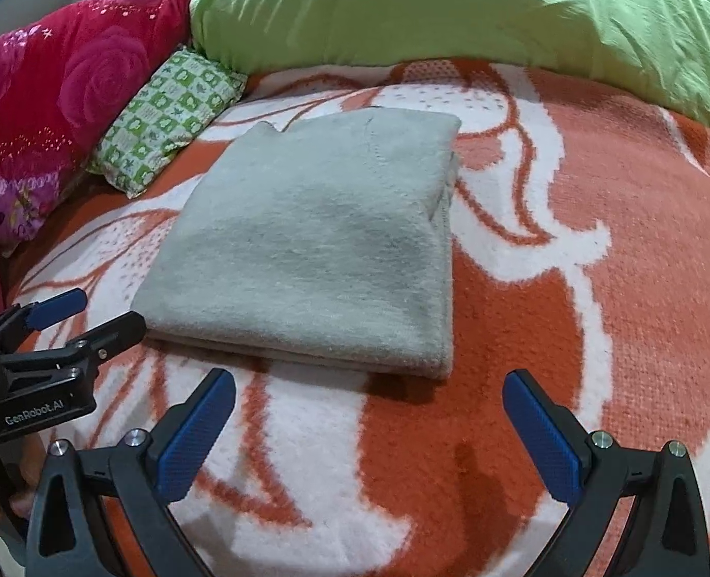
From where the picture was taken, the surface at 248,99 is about 53 cm away.
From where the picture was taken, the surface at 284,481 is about 14 cm away.
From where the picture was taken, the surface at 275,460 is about 15 cm away.
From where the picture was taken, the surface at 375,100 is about 37 cm away.
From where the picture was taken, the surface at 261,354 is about 18 cm away.
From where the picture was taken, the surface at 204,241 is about 20 cm away.
